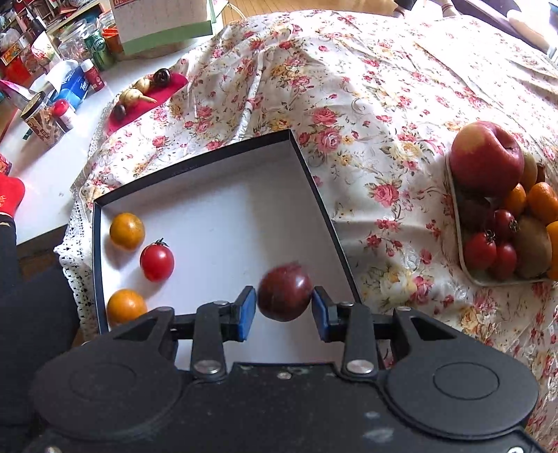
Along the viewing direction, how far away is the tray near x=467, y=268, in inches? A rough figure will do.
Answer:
7
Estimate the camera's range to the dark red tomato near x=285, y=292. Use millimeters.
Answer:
122
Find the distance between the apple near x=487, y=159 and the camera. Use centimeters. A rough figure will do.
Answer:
16
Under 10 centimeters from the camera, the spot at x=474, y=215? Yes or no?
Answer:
No.
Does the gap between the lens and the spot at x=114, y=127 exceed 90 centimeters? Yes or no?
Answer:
No.
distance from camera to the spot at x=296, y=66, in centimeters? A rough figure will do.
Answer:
30
